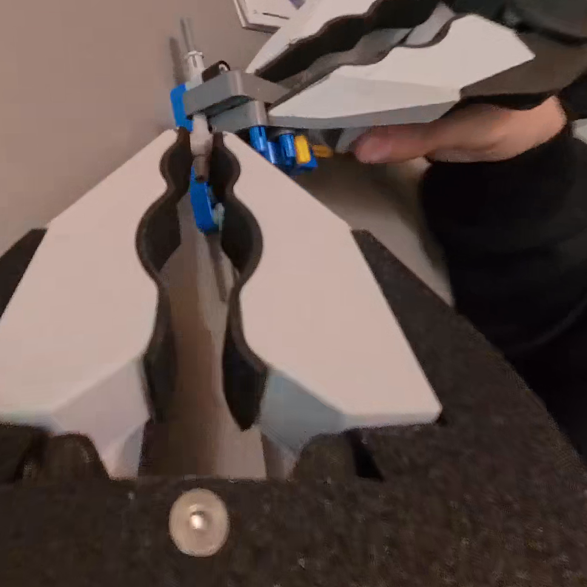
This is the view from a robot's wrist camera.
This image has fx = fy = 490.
For pixel 429,186 versus pixel 409,133, closer to the camera is pixel 409,133.
Between pixel 572,421 and pixel 140,298, the one more in the foreground is pixel 140,298.
The depth of pixel 298,353 is eight centimetres.
The scene depth at pixel 469,582 is six centimetres.
The camera is separated from pixel 373,273 by nine centimetres.
